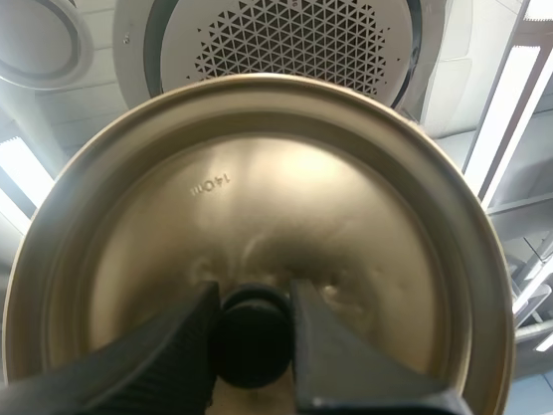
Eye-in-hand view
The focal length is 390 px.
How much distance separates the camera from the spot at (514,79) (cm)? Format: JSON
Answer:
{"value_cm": 130.1}
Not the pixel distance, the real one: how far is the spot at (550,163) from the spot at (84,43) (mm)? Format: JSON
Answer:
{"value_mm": 2147}
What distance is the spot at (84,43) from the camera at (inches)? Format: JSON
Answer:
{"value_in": 41.2}
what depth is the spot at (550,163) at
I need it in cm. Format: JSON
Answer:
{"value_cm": 192.6}
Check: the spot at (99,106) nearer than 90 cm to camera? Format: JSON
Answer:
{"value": false}
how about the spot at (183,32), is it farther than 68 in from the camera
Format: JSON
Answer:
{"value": false}
